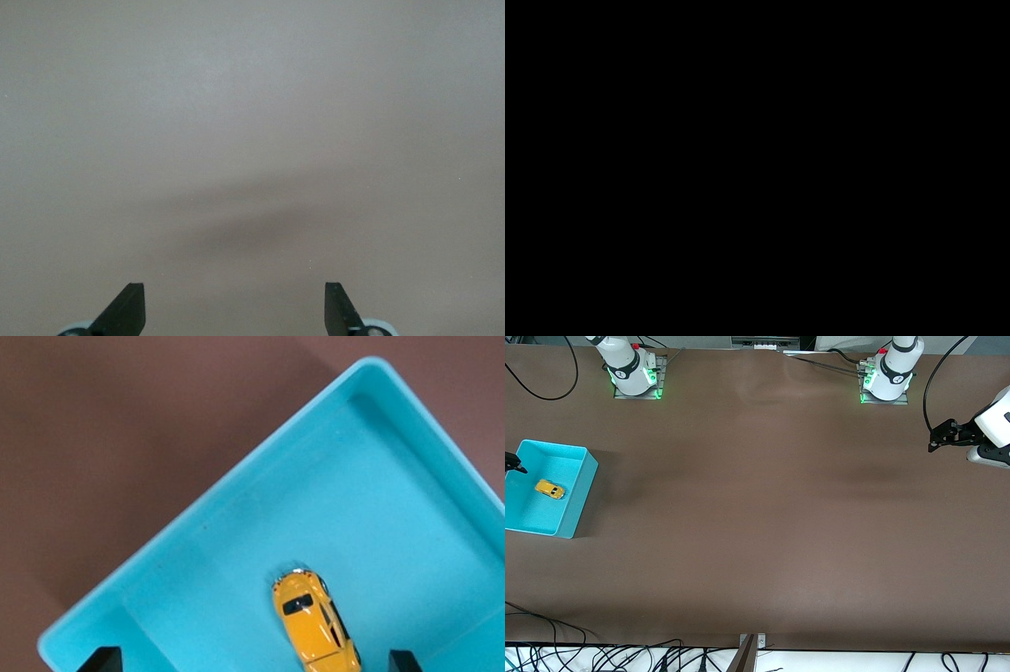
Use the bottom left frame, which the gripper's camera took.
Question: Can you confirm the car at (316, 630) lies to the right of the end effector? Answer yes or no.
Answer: yes

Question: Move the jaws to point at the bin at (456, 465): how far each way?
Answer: 12.0 centimetres right / 6.4 centimetres up

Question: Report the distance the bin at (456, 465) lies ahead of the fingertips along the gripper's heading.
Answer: roughly 13.6 centimetres

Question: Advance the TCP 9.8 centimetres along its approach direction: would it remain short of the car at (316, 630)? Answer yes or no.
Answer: yes

